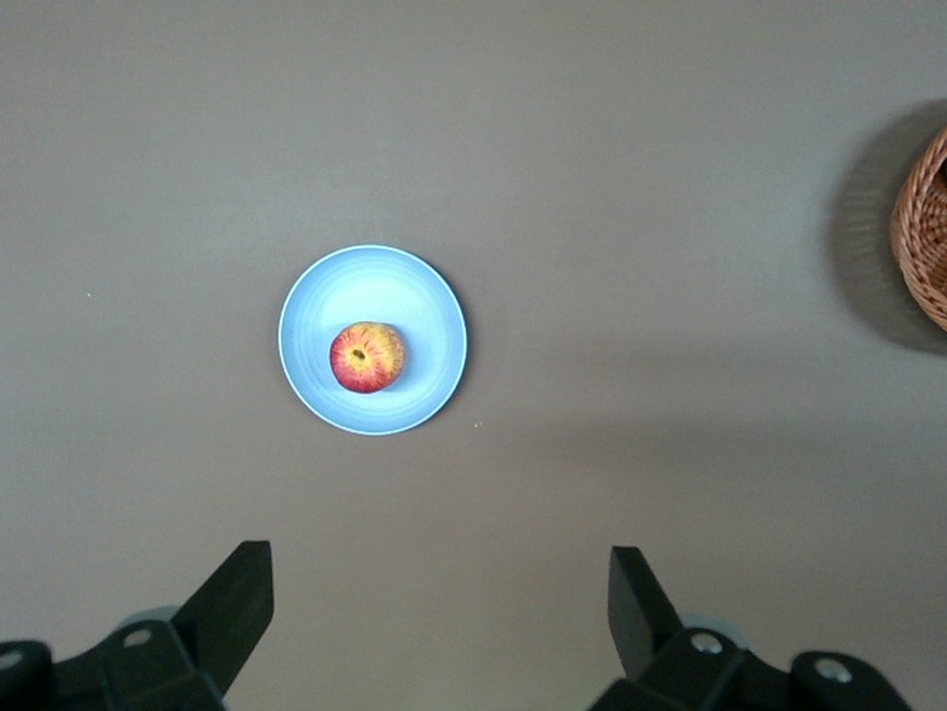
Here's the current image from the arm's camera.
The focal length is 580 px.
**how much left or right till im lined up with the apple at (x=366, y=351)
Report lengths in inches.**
Should be 3.9 inches left.

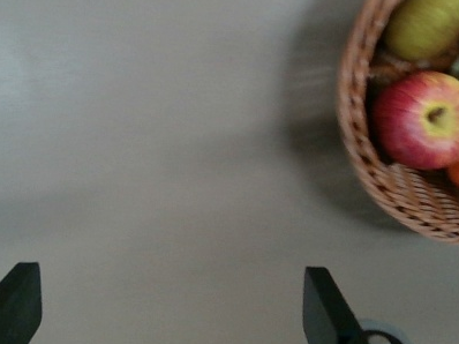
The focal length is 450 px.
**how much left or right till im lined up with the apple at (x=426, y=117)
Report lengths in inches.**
Should be 6.6 inches right.

